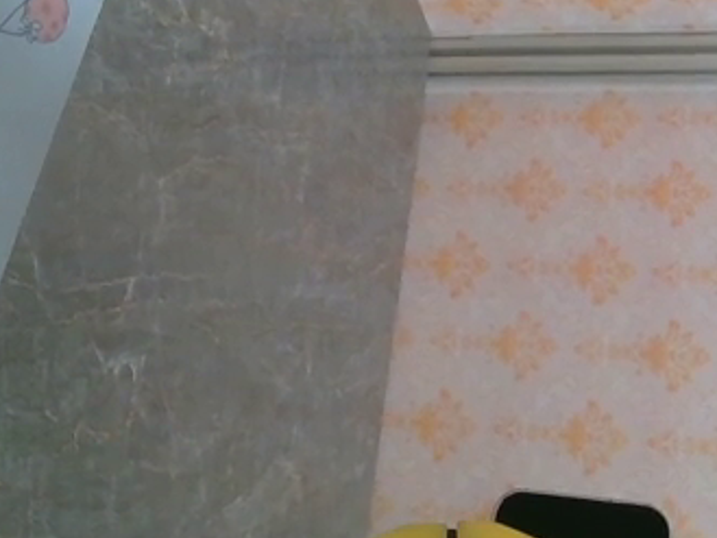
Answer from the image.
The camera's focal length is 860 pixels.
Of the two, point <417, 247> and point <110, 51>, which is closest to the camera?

Point <110, 51>.

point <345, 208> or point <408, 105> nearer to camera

Point <345, 208>.

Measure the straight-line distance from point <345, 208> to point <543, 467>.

28.1 centimeters.

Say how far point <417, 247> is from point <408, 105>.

13.6 centimeters.

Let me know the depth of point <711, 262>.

69.0 centimeters.

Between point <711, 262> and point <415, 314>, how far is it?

25.6 centimeters.

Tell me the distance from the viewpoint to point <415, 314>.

75.3 centimeters.

